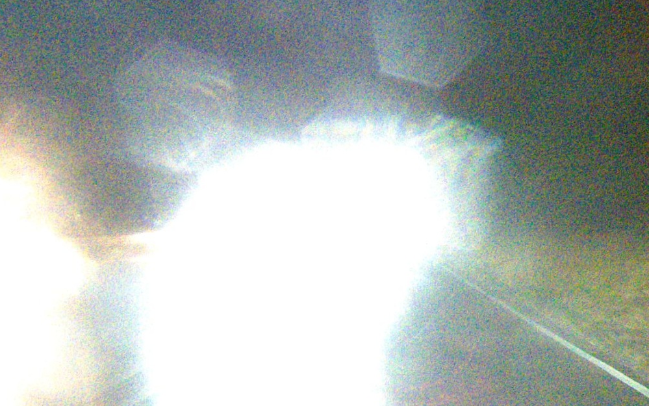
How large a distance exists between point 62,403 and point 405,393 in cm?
289

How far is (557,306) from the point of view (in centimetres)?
1836

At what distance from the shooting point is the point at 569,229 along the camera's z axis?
3059 cm

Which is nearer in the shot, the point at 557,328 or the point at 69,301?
the point at 557,328

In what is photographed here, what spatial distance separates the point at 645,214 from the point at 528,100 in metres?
15.5

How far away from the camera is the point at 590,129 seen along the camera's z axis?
32286mm

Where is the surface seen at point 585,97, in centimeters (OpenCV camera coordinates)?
(823, -320, 3255)

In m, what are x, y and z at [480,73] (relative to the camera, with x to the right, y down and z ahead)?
(9.54, -7.60, 63.67)

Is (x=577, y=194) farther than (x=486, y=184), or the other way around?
(x=486, y=184)

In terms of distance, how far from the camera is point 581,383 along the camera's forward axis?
9967 mm

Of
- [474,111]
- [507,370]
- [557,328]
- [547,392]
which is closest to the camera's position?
[547,392]

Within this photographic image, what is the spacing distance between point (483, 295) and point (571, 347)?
28.8ft

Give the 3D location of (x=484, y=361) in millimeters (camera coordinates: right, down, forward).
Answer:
(1805, 1711, 11733)

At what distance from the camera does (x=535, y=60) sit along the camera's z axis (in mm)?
37341

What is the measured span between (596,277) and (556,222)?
12516 mm

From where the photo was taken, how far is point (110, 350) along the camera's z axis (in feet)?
39.6

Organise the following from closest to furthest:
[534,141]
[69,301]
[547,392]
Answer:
[547,392]
[69,301]
[534,141]

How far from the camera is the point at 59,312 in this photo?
55.8 ft

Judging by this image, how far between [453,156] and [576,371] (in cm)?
6088

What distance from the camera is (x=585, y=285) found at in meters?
21.1

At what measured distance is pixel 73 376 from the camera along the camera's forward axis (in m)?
10.2

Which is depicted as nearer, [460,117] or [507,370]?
[507,370]

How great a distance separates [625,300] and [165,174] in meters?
47.5
